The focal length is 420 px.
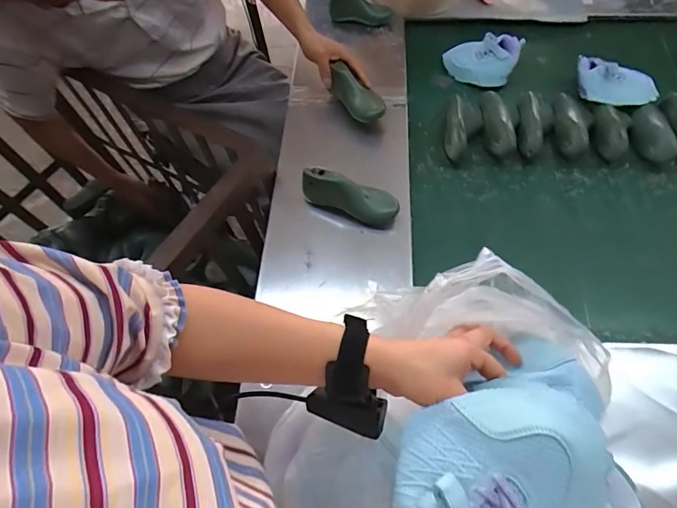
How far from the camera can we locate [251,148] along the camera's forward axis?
2.434 feet

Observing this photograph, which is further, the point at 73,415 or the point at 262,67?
the point at 262,67

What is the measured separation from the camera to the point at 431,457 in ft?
1.031

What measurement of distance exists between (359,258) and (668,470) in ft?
1.629

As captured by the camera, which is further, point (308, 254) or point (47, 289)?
point (308, 254)

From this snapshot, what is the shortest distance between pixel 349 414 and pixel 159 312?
0.604 feet

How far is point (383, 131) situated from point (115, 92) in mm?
567

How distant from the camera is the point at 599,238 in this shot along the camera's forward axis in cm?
69.4

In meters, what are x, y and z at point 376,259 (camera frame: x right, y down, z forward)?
(0.064, 0.009, 0.689)

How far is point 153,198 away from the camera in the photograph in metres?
1.211

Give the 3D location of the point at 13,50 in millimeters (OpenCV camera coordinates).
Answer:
(-559, -353, 749)

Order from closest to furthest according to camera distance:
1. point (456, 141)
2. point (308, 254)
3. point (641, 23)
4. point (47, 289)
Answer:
point (47, 289)
point (308, 254)
point (456, 141)
point (641, 23)

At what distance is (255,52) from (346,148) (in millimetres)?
405

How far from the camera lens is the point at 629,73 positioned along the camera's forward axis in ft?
2.583

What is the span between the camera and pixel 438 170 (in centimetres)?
79.5

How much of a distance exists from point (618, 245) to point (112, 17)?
97.8 cm

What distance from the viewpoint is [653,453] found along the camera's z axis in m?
0.527

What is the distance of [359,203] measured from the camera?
0.710m

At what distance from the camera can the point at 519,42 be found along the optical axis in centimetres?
84.5

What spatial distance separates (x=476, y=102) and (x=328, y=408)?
72.1 cm

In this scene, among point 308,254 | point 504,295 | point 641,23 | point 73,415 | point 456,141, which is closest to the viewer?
point 73,415

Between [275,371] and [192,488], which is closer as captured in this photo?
[192,488]

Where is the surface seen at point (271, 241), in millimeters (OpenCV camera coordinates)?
(-112, -21, 721)
